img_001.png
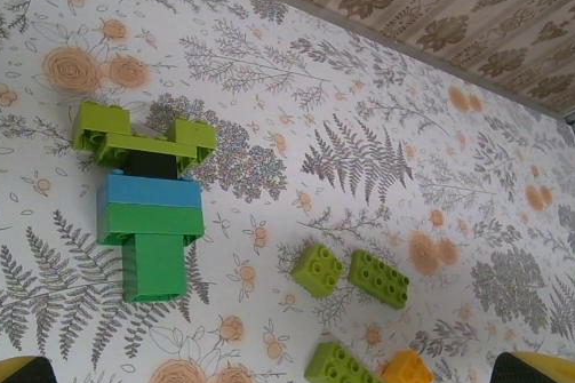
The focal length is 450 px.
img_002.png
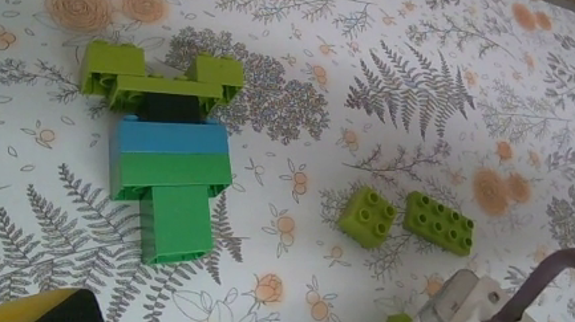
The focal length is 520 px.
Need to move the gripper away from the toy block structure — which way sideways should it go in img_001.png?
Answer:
Right.
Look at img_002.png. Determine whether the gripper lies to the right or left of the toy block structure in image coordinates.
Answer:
Left.
